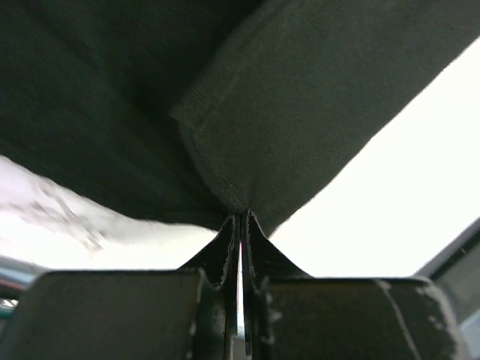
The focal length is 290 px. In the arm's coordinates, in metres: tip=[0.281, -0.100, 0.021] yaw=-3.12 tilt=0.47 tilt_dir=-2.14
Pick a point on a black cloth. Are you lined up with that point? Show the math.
Black cloth: pixel (192, 112)
Spot straight below the gripper: (236, 208)
Offset right in the picture: about -0.019 m
Offset up in the picture: about 0.054 m
Picture right, in the arm's axes = (cos(yaw), sin(yaw)) = (cos(-3.12), sin(-3.12)) = (-1.000, -0.022)
Picture up, in the arm's axes = (-sin(yaw), cos(yaw)) = (0.022, -1.000)
Move = offset right * picture right + offset up * picture up = -0.019 * (-1.000, -0.022) + 0.054 * (0.022, -1.000) = (0.020, -0.054) m
New position = tip + move = (0.281, -0.100) + (0.020, -0.054) = (0.301, -0.154) m
Distance to move = sqrt(0.020^2 + (-0.054)^2) = 0.058 m
Lined up (within 0.02 m)? 0.058 >= 0.02, so no
